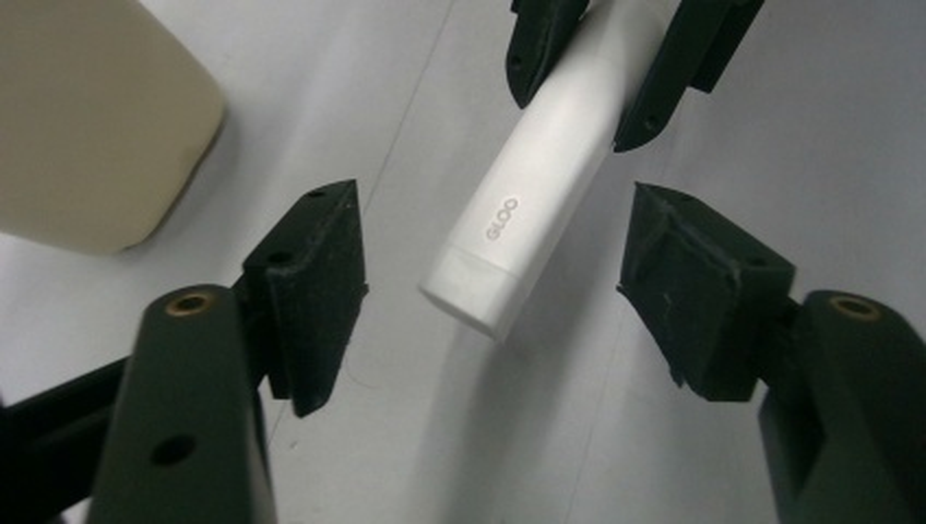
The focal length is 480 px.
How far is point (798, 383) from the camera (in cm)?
6.9
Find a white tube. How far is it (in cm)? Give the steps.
Pixel: (490, 263)
Edges: (516, 131), (592, 175)
Size in pixels = √((592 − 516)² + (175 − 131)²) = 88 px
Physical size ≈ 2.0 cm
Depth = focal length × physical size / size in pixels = 480 × 2.0 / 88 = 10.9 cm
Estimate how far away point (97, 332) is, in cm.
17.3
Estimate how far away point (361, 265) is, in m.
0.112
